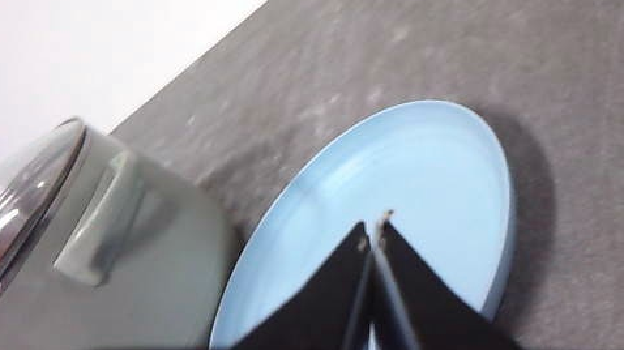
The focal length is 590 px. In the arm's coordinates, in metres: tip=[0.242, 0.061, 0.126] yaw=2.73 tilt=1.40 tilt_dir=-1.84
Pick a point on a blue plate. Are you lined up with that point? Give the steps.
Blue plate: pixel (402, 205)
Where the gripper would land if lowered straight down: below the picture
Gap right in the picture ≈ -0.066 m
Gap up in the picture ≈ 0.150 m
Picture right, in the arm's axes = (cos(yaw), sin(yaw)) = (cos(2.73), sin(2.73)) = (-0.916, 0.400)
Picture up, in the arm's axes = (-sin(yaw), cos(yaw)) = (-0.400, -0.916)
Move = gap right × picture right + gap up × picture up = -0.066 × (-0.916, 0.400) + 0.150 × (-0.400, -0.916) = (0.000, -0.164) m
Goal = tip + move = (0.242, 0.061) + (0.000, -0.164) = (0.242, -0.103) m
Distance to move = √(0.000² + (-0.164)²) = 0.164 m
Lined up (within 0.02 m)? 0.164 ≥ 0.02, so no
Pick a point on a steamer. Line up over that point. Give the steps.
Steamer: pixel (77, 257)
Where the gripper would land if lowered straight down: below the picture
Gap right in the picture ≈ -0.191 m
Gap up in the picture ≈ 0.110 m
Picture right, in the arm's axes = (cos(yaw), sin(yaw)) = (cos(2.73), sin(2.73)) = (-0.916, 0.400)
Picture up, in the arm's axes = (-sin(yaw), cos(yaw)) = (-0.400, -0.916)
Move = gap right × picture right + gap up × picture up = -0.191 × (-0.916, 0.400) + 0.110 × (-0.400, -0.916) = (0.131, -0.177) m
Goal = tip + move = (0.242, 0.061) + (0.131, -0.177) = (0.373, -0.116) m
Distance to move = √(0.131² + (-0.177)²) = 0.220 m
Lined up before moving (within 0.02 m)? 0.220 ≥ 0.02, so no
